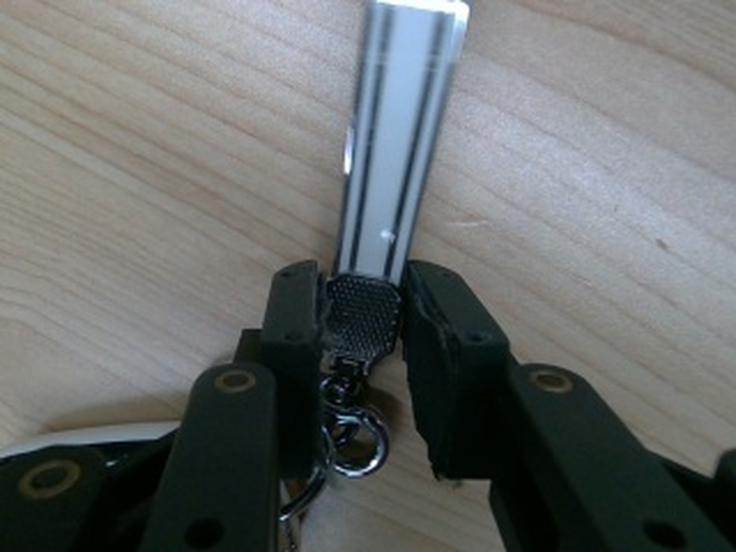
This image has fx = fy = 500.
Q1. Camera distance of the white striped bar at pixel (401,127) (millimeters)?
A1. Estimated at 82 millimeters.

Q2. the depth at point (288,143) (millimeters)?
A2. I'd estimate 107 millimeters.

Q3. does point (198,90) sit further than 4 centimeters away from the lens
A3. yes

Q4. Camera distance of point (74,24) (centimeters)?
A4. I'd estimate 10.3 centimeters.

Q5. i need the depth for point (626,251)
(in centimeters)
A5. About 10.9 centimeters from the camera.

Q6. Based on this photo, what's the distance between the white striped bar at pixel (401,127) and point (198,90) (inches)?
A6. Close to 2.0 inches.

